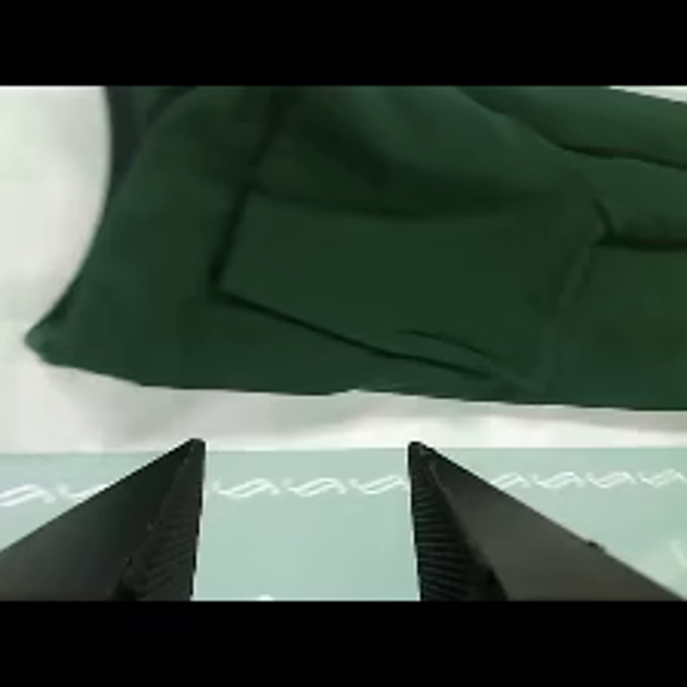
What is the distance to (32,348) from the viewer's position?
0.331 meters

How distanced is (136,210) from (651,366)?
288 millimetres

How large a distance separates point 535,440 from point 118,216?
24.6cm

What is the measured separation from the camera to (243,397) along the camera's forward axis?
0.358 meters

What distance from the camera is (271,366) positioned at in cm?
36.0

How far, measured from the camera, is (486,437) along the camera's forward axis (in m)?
0.395

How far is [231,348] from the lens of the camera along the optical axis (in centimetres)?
35.4

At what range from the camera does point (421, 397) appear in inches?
15.09

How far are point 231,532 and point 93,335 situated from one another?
0.376 ft

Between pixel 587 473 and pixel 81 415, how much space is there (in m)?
0.273

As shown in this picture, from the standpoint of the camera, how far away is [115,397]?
1.119 ft

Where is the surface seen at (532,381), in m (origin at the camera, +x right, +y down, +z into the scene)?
(0.114, 0.014, 0.396)

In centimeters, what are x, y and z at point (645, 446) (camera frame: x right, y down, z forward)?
(18.7, 5.2, 42.3)

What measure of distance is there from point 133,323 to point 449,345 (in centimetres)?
15.9

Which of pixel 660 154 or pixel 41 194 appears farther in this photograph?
pixel 660 154

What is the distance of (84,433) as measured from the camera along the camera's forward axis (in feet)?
1.110

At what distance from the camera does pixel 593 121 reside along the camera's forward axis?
391 mm

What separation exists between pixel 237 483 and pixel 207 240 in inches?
4.63

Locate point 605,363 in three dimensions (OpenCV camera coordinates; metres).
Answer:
(0.157, 0.004, 0.404)
